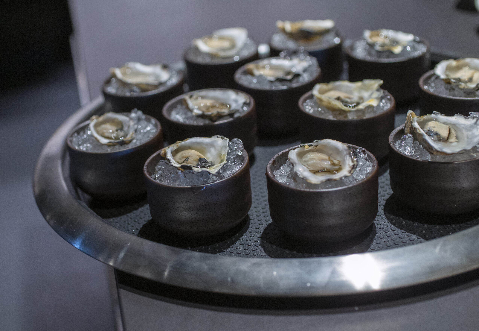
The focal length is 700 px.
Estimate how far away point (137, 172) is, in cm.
70.7
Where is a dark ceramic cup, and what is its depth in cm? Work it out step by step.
Pixel: (322, 206)
Endpoints: (268, 202), (376, 211)
Apparent span = √((376 - 268)² + (211 - 202)²) = 108 px
Physical span ≈ 9.3 cm
Distance from the camera = focal length · physical span / apparent span = 700 · 9.3 / 108 = 60.3 cm
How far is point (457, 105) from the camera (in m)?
0.690
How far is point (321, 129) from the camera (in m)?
0.708
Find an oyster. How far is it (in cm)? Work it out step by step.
Pixel: (348, 94)
Endpoints: (314, 96), (382, 93)
Apparent span = √((382 - 314)² + (96 - 93)²) = 68 px
Physical span ≈ 7.2 cm
Distance from the camera = focal length · physical span / apparent span = 700 · 7.2 / 68 = 74.1 cm
